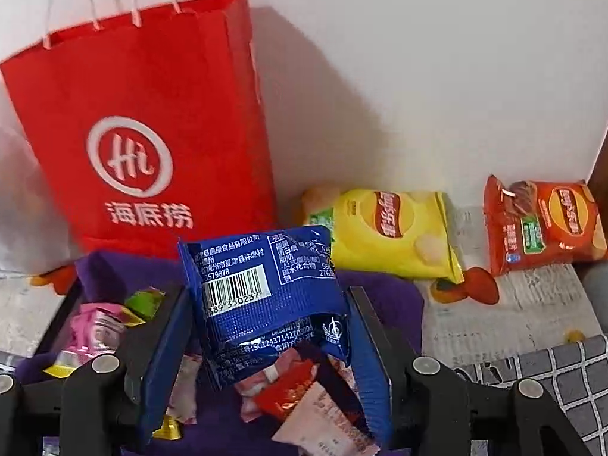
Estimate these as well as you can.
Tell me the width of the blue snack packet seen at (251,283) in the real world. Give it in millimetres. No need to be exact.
~45 mm

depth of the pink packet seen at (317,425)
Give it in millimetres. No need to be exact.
~222 mm

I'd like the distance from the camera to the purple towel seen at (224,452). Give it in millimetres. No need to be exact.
~238 mm

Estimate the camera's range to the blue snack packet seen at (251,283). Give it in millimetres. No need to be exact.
~112 mm

